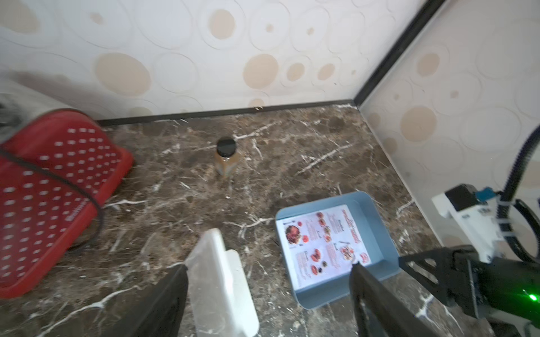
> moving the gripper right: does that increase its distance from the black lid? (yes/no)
Yes
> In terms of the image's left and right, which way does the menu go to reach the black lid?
left
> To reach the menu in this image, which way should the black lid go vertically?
down
